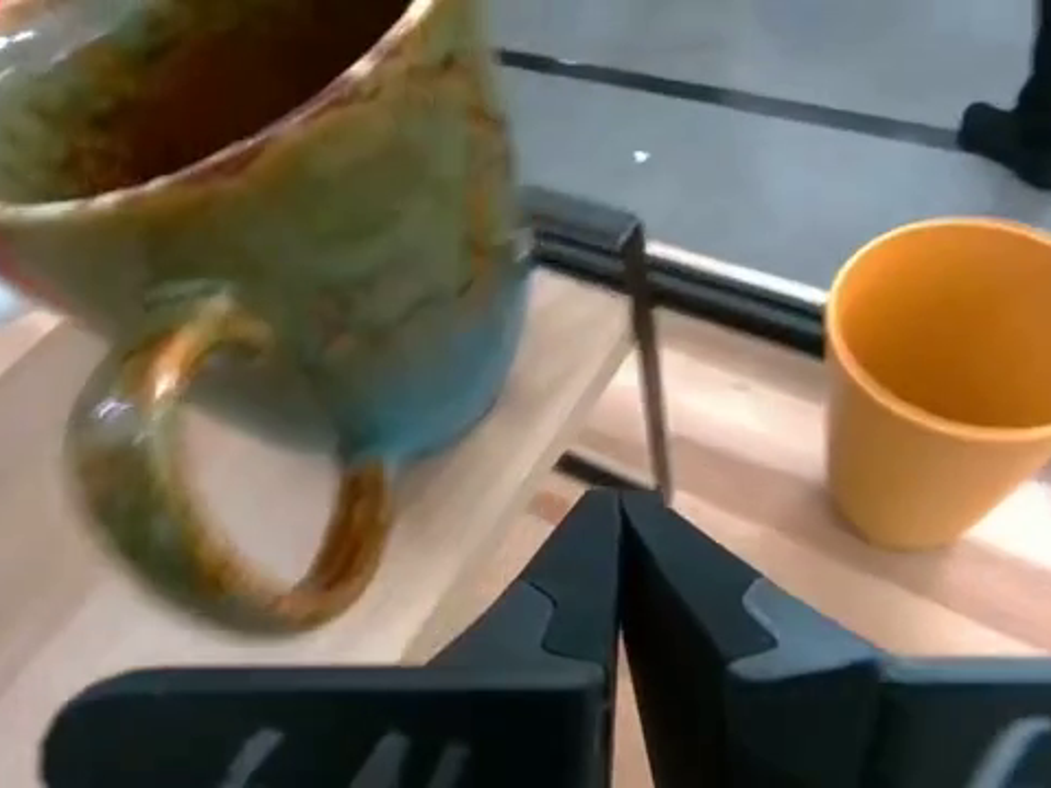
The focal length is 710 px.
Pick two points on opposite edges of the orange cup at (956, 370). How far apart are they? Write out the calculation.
Real size ≈ 8.7 cm
Edges: (857, 255), (1040, 467)
Size in the image = √((1040 − 857)² + (467 − 255)²) = 280 px
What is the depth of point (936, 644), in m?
0.279
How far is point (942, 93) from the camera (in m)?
1.741
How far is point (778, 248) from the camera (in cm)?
155.2
